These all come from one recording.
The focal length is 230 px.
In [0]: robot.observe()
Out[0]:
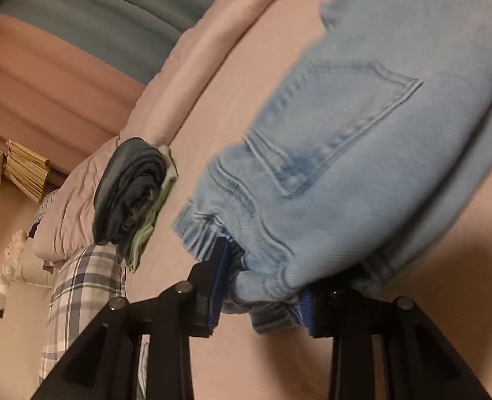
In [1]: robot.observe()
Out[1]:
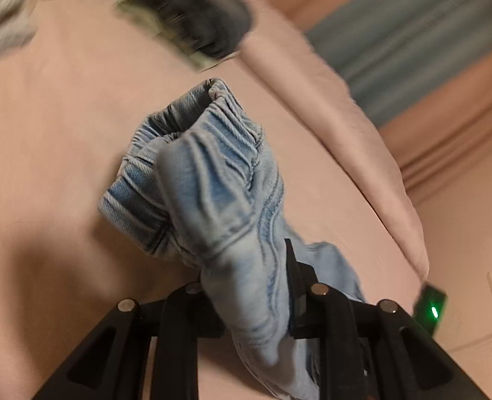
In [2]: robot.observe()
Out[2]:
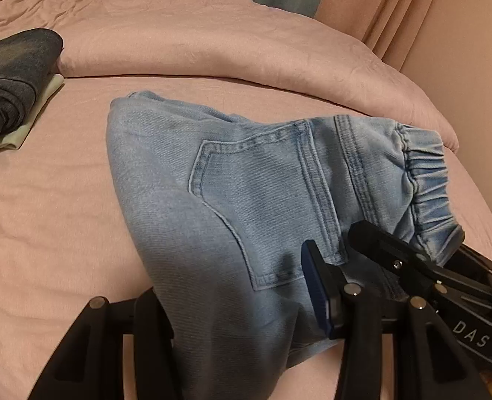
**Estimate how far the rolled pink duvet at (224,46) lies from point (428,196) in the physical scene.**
365 millimeters

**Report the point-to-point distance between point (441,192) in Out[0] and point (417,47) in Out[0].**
109 millimeters

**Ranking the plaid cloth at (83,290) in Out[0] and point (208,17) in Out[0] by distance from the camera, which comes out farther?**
point (208,17) in Out[0]

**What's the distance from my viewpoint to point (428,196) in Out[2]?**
132 millimeters

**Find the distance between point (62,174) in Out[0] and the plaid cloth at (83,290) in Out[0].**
1100 millimeters

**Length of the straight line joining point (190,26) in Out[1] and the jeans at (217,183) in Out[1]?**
316 millimeters

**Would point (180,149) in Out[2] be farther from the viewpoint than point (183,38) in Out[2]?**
no

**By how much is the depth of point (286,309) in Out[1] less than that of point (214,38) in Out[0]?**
380 millimeters

